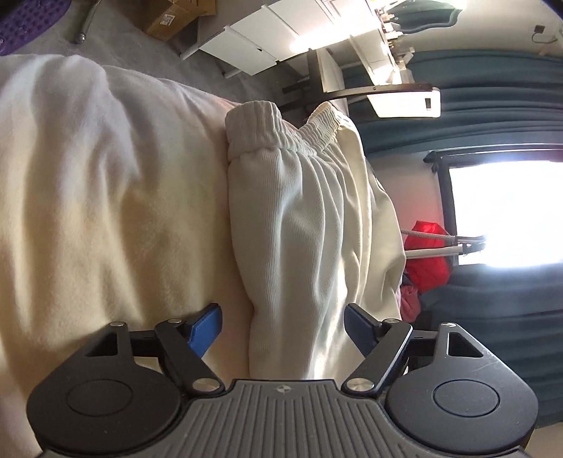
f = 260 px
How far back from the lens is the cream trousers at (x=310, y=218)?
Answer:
214 mm
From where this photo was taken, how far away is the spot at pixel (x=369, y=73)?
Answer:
1128 mm
